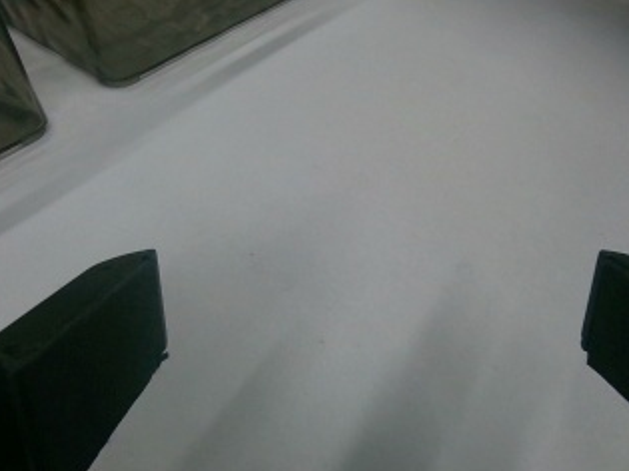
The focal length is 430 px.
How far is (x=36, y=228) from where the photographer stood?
152 millimetres

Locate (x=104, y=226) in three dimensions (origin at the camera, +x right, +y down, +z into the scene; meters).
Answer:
(-0.074, -0.003, 0.156)

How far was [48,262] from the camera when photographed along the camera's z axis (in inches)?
5.71

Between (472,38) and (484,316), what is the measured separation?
0.20 m

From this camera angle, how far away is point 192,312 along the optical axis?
14.0cm

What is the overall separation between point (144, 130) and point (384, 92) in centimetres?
11.8

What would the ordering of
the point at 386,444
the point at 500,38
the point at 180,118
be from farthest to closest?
the point at 500,38 > the point at 180,118 > the point at 386,444

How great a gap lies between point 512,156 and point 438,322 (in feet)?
0.34

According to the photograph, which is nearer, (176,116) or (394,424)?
(394,424)

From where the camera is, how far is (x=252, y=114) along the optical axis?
200mm

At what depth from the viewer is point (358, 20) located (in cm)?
26.5

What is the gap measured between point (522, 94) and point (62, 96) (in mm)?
231

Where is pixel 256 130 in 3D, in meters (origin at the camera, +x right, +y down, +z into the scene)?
(-0.025, -0.047, 0.194)

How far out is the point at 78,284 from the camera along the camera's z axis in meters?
0.07

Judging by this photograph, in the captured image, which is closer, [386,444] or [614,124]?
[386,444]

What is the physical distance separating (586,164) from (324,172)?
0.13m

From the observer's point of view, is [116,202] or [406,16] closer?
[116,202]

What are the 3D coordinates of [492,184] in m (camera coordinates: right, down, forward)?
(0.080, -0.023, 0.190)

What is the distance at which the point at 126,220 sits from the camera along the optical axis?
0.16 m

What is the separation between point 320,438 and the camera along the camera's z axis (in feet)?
0.40

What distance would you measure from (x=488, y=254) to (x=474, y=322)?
3.2cm

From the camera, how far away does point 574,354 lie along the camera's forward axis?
5.68 inches

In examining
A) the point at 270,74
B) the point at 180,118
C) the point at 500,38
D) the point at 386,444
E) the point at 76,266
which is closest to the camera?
the point at 386,444
